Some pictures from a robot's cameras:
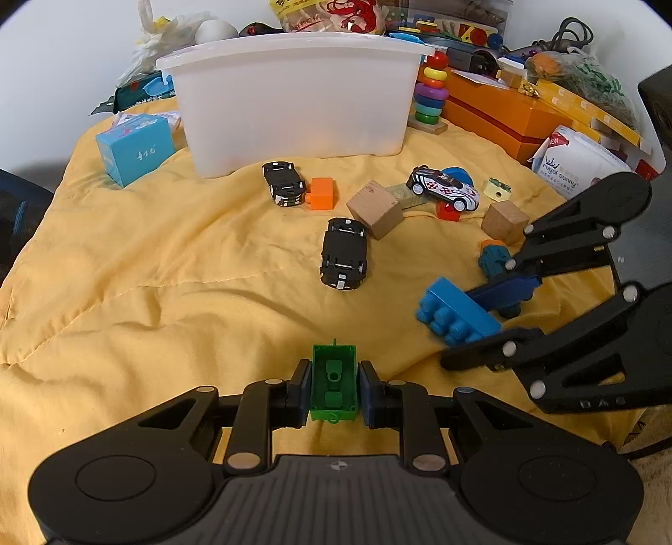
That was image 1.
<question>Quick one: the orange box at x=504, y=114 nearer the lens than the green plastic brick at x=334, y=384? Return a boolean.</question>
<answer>False</answer>
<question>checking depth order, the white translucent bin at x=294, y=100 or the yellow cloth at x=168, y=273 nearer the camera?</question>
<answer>yellow cloth</answer>
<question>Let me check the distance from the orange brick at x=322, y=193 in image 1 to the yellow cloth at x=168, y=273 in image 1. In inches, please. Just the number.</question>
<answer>5.5</answer>
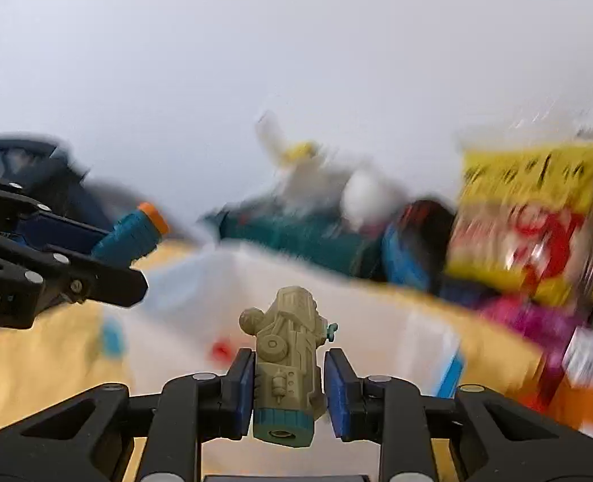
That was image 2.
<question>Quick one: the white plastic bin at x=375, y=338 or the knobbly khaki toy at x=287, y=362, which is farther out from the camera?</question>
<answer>white plastic bin</answer>
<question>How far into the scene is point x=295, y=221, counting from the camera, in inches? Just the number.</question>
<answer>28.6</answer>
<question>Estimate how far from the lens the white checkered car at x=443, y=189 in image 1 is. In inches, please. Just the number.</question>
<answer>9.5</answer>
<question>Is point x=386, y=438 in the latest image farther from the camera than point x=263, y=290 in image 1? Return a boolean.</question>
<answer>False</answer>
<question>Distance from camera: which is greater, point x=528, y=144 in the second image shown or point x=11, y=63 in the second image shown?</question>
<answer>point x=11, y=63 in the second image shown</answer>
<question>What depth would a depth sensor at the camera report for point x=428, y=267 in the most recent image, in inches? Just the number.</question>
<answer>23.2</answer>
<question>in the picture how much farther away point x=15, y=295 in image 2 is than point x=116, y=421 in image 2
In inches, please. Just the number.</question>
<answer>1.5</answer>
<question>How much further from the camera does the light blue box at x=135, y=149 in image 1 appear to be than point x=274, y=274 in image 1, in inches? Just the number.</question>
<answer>2.8</answer>
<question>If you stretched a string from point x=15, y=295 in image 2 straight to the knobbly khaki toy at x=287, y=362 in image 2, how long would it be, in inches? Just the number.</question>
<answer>3.6</answer>
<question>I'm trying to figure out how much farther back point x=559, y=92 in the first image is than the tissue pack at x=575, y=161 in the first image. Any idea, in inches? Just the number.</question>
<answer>2.7</answer>
